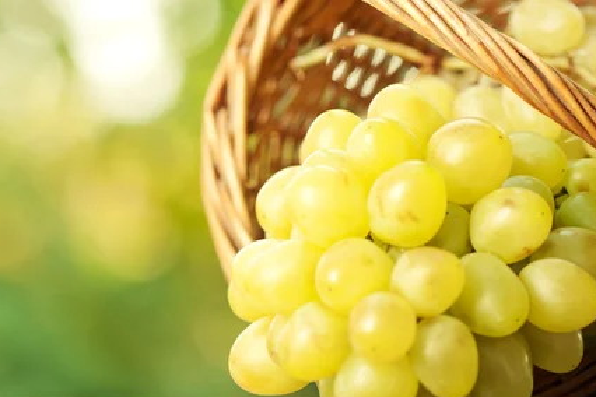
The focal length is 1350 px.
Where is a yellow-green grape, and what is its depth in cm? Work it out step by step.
Location: (280, 277)
Edge pixels: (248, 298), (321, 250)
Apparent size = √((321 - 248)² + (298 - 250)²) = 87 px
Real size ≈ 2.4 cm
Distance from the camera = focal length · real size / apparent size = 1350 · 2.4 / 87 = 37.2 cm
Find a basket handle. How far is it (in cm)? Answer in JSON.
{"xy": [455, 39], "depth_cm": 36.0}
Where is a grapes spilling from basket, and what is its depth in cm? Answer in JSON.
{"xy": [456, 241], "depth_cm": 38.5}
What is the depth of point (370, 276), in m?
0.360
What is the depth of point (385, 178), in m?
0.370
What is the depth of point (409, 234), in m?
0.364
